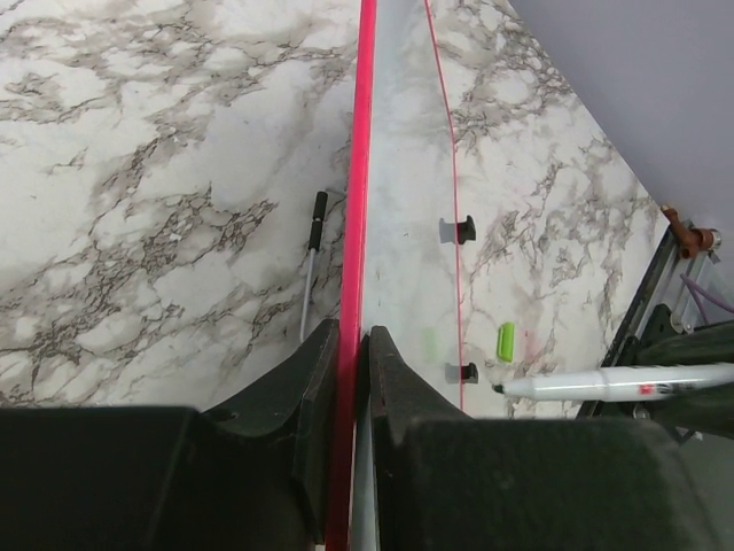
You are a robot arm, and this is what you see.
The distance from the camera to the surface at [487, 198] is 0.534 metres.
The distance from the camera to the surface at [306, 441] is 0.076 metres.
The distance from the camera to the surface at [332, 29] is 0.491 metres.
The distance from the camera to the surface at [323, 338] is 0.126 metres.
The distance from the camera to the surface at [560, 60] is 0.716 metres.
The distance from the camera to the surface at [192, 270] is 0.344 metres.
